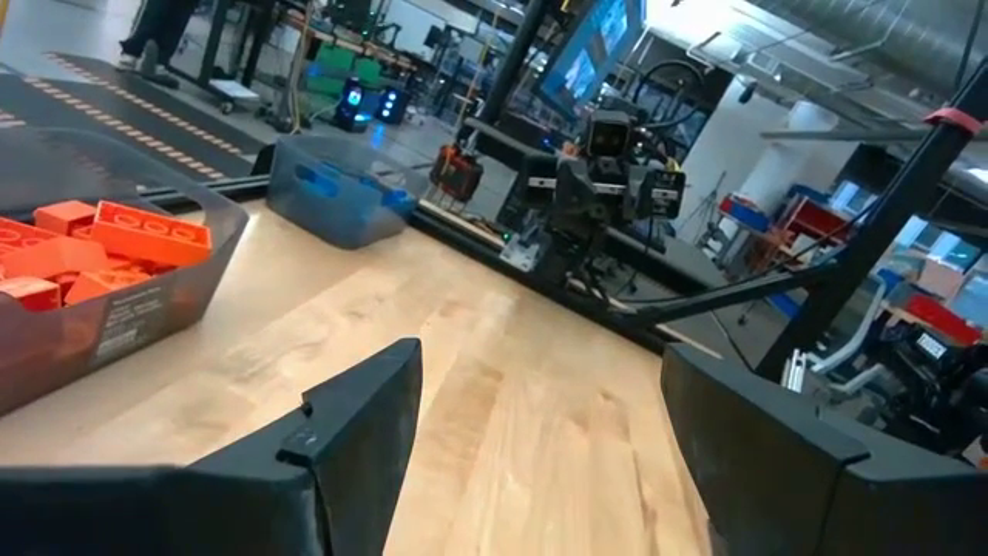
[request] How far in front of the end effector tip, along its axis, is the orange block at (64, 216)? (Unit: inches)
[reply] 9.0
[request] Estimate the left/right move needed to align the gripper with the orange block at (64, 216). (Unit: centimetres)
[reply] left by 30.0
